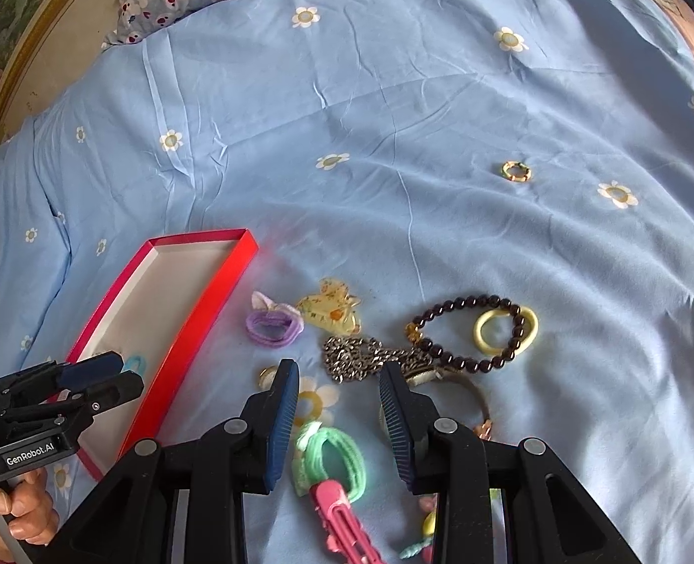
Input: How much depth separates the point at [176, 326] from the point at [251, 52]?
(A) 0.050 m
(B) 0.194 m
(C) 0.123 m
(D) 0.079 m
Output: (C)
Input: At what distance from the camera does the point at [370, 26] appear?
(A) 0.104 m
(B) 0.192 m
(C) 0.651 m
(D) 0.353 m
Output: (D)
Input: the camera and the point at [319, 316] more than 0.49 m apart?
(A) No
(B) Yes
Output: (A)
